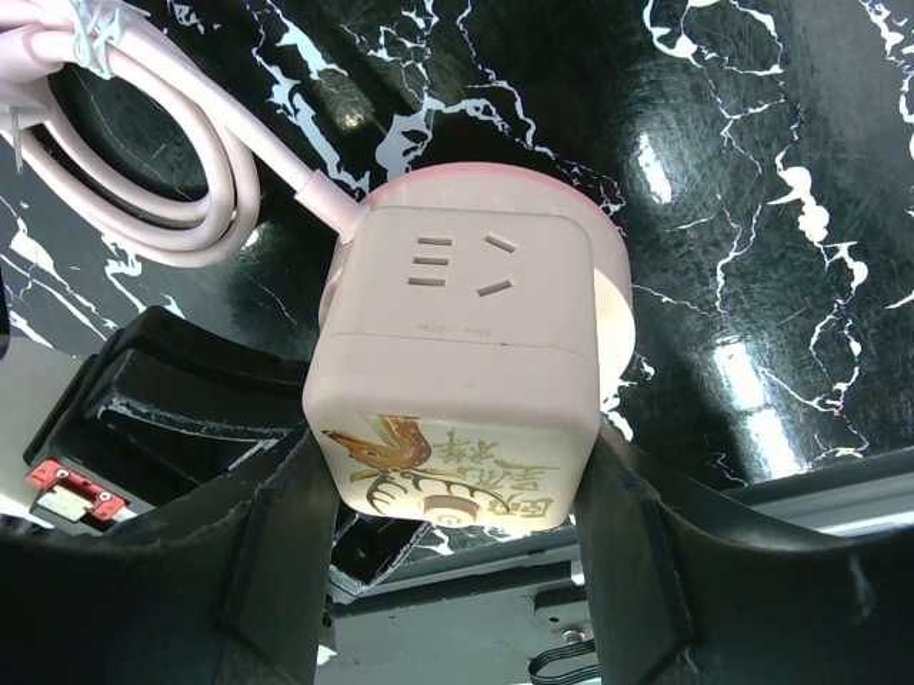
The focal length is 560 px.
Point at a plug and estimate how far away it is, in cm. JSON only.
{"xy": [452, 386], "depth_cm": 10.6}
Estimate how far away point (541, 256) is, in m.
0.124
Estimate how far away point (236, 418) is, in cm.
14.6
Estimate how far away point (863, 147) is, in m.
0.163
